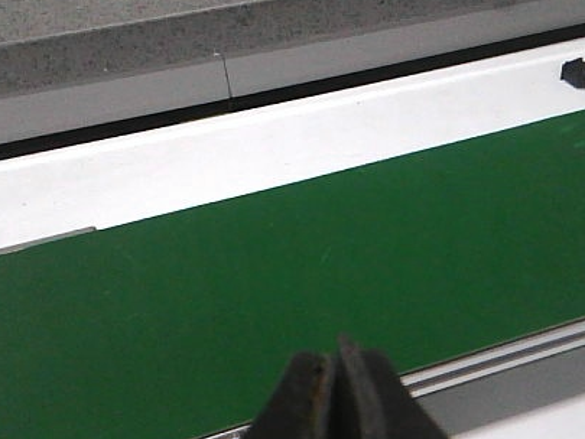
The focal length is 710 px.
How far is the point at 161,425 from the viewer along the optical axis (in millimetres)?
317

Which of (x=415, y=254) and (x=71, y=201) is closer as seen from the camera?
(x=415, y=254)

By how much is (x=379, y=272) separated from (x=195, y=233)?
0.107 meters

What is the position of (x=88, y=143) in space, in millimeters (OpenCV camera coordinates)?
(-163, -61, 582)

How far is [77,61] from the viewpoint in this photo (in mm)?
539

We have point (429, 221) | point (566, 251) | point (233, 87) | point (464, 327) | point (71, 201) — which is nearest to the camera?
point (464, 327)

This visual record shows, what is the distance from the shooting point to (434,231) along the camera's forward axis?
1.265 ft

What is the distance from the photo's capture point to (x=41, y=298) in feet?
1.241

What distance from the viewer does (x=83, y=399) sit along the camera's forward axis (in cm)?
33.2

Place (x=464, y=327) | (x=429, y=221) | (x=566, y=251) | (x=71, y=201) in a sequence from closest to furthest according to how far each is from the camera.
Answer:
1. (x=464, y=327)
2. (x=566, y=251)
3. (x=429, y=221)
4. (x=71, y=201)

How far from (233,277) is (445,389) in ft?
0.404

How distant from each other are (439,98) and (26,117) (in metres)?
0.328

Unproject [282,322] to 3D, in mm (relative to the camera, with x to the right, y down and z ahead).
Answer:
(-5, 51, 352)

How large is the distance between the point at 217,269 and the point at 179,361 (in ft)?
0.196

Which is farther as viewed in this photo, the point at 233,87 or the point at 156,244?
the point at 233,87

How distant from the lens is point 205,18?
53.6 cm

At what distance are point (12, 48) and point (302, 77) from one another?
22.1cm

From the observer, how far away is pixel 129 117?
58.9cm

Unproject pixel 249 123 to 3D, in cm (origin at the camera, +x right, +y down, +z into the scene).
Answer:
(-3.5, -7.8, 58.3)

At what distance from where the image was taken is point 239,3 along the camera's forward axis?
535 mm

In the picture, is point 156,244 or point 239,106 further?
point 239,106

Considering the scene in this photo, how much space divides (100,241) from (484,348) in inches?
8.55

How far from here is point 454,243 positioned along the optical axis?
37.7cm
